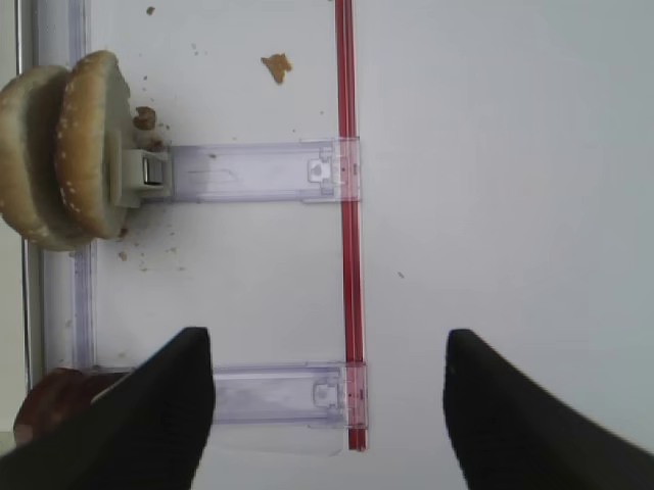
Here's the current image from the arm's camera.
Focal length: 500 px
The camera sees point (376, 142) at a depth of 30.3 centimetres.
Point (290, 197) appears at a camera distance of 30.4 centimetres.
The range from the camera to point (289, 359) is 30.4 centimetres.
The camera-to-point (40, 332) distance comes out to 30.3 centimetres.
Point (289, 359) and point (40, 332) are 15.1 centimetres apart.
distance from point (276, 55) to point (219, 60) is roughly 3.5 centimetres
